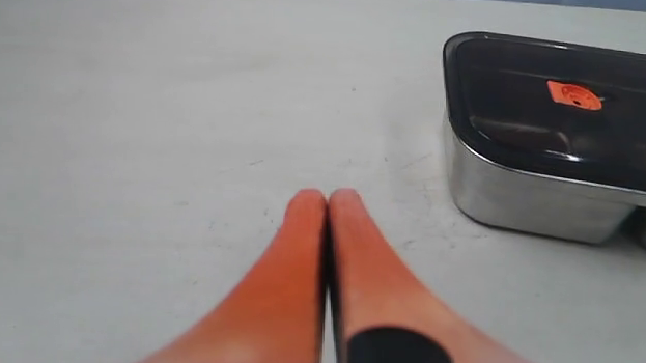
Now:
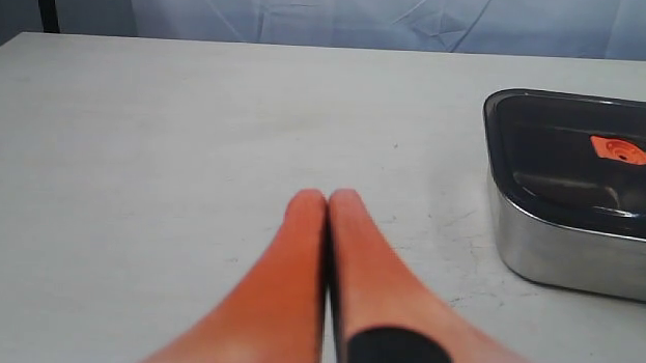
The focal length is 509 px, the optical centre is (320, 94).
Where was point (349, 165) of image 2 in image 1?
[305, 107]
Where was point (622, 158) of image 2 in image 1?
[576, 103]
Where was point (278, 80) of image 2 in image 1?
[232, 17]
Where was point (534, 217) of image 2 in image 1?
[488, 161]
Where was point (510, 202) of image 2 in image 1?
[465, 146]
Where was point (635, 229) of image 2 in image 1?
[584, 173]
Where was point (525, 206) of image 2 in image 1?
[479, 150]
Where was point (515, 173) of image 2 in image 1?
[472, 117]
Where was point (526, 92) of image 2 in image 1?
[486, 36]
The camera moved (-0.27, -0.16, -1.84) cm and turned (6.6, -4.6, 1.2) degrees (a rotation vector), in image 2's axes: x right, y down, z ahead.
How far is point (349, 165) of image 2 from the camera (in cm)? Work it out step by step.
Match in image 1: (305, 107)
Lens distortion: small
Corrected for the turn = (305, 107) rotated by (-6.6, 4.6, -1.2) degrees = (347, 166)
Parallax in x = 347 - 349 = -2 px, too small to triangulate
Depth by eye ~ 46.2 cm
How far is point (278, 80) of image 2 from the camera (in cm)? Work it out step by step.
Match in image 1: (232, 17)
Lens distortion: small
Corrected for the turn = (232, 17) rotated by (-6.6, 4.6, -1.2) degrees = (273, 78)
Parallax in x = 273 - 278 = -5 px, too small to triangulate
Depth by eye ~ 60.1 cm
